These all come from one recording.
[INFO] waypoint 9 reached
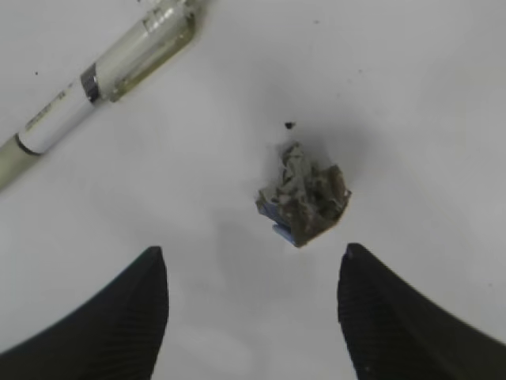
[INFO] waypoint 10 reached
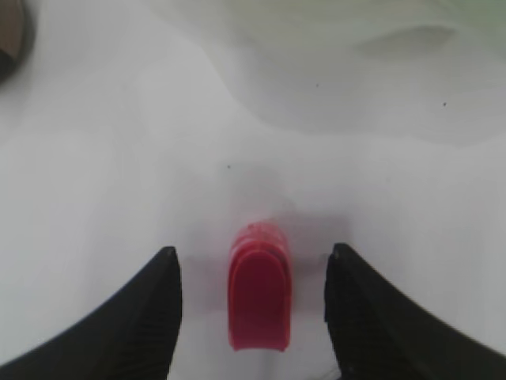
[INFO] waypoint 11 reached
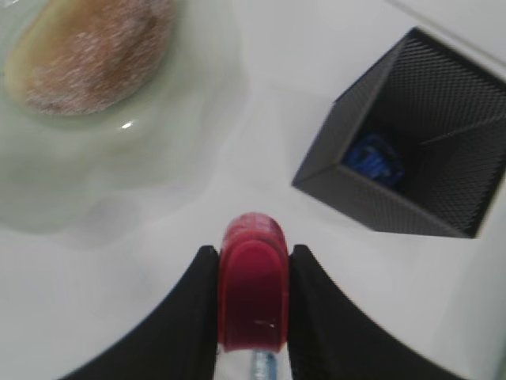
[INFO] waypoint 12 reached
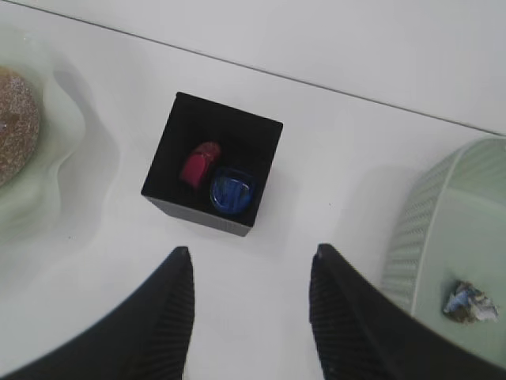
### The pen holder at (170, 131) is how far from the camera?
243 mm

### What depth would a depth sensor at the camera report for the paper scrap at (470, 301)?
311 mm

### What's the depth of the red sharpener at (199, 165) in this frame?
283 mm

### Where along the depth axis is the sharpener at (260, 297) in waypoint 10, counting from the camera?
114 mm

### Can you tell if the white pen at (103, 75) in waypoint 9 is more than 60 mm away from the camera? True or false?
true

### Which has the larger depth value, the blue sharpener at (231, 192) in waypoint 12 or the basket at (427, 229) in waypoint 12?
the blue sharpener

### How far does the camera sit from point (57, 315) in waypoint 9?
184 mm

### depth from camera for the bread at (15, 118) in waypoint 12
298 mm

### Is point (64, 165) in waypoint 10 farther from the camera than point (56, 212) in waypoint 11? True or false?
false

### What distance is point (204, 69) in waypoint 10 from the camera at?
148 mm

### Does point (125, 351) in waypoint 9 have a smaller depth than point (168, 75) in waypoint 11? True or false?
true

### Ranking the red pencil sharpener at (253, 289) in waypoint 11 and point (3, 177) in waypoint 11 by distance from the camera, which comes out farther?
point (3, 177) in waypoint 11

